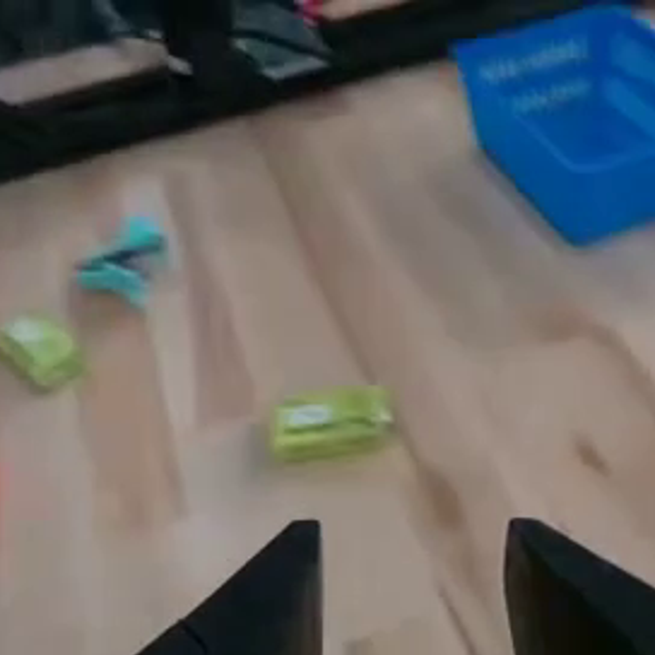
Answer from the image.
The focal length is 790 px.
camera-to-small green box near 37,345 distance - 0.405 m
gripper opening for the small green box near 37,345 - 0.031 m
